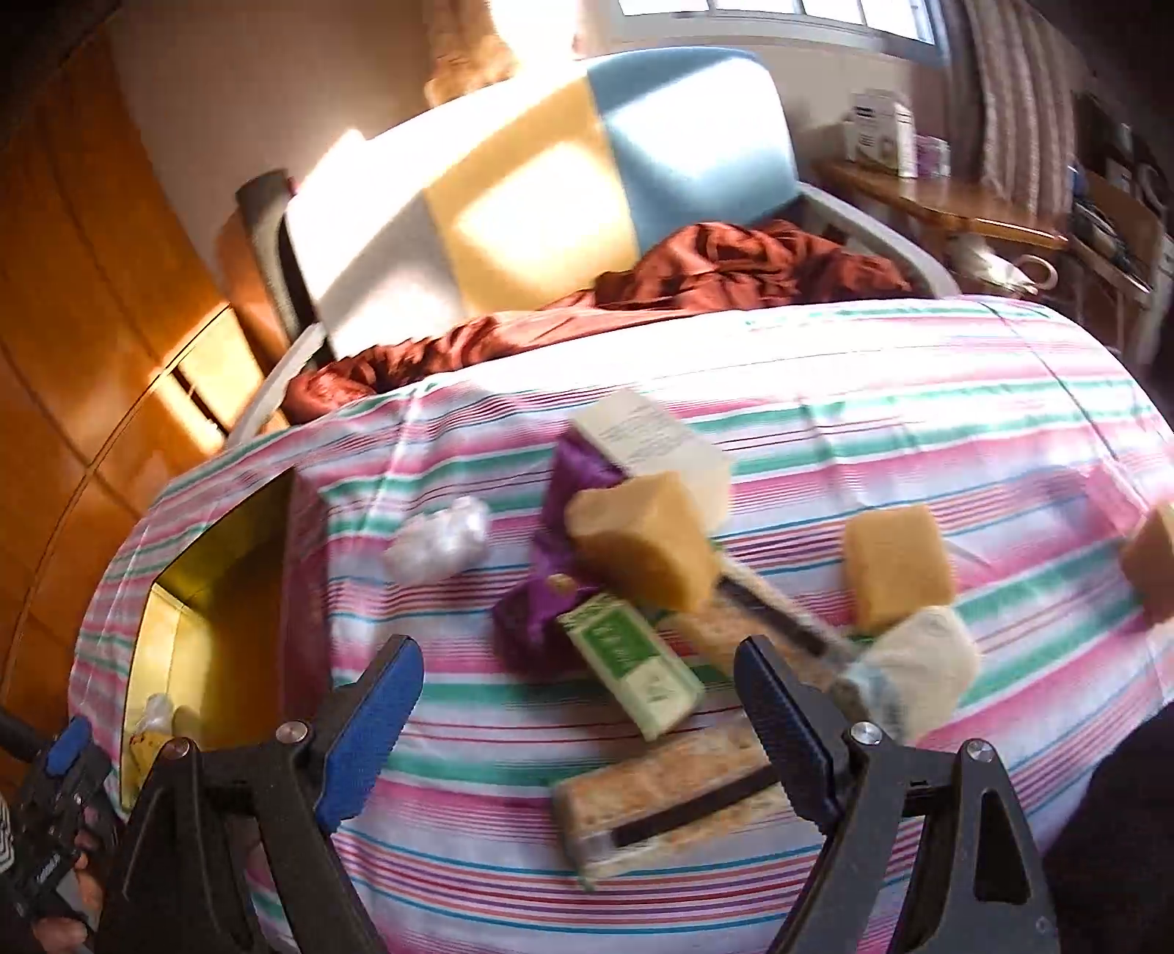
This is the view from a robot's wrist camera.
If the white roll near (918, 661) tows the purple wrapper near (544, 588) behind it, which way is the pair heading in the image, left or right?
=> right
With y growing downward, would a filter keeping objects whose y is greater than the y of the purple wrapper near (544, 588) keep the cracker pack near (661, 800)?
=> yes
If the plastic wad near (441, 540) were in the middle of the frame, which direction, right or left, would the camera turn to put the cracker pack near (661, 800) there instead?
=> right
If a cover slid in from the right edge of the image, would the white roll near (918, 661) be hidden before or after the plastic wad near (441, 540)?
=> before
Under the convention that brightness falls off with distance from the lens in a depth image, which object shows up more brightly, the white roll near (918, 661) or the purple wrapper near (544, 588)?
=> the white roll
